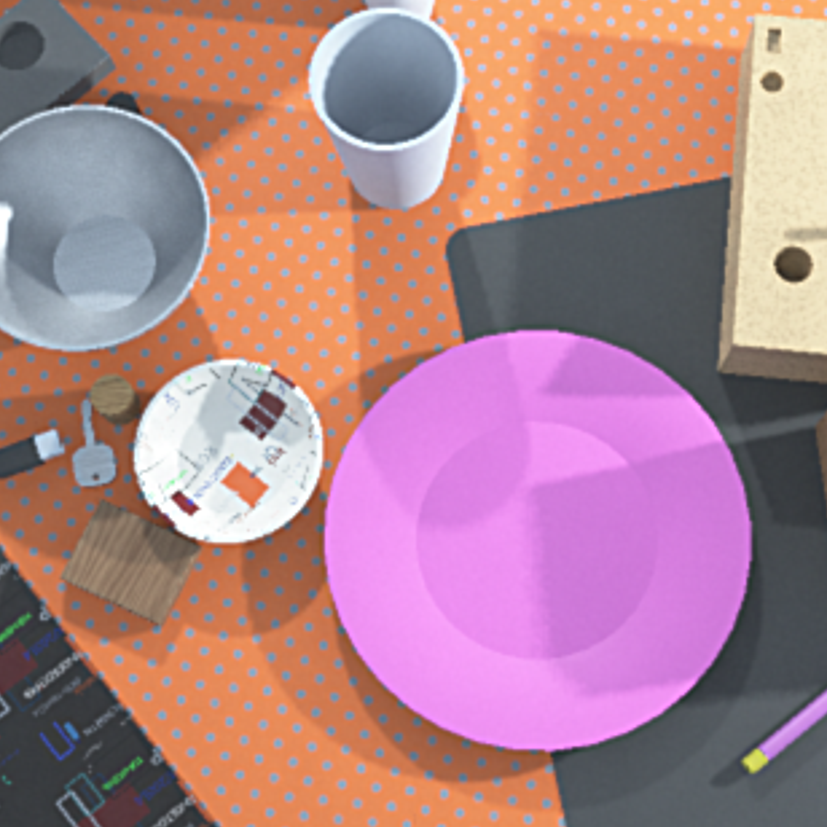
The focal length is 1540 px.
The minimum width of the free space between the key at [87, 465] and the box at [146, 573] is 0.4 inches.
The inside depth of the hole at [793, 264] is 1.5 inches.
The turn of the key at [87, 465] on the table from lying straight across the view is 81 degrees.
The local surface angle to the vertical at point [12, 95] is 90 degrees.
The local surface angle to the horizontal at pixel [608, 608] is 0 degrees.
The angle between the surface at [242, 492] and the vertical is 90 degrees.
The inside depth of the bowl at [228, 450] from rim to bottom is 0.8 inches.
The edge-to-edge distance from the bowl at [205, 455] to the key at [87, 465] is 1.0 inches.
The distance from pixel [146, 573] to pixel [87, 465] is 3.0 inches.
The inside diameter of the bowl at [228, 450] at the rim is 4.0 inches.
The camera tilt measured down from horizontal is 75 degrees.
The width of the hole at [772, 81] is 0.5 inches.
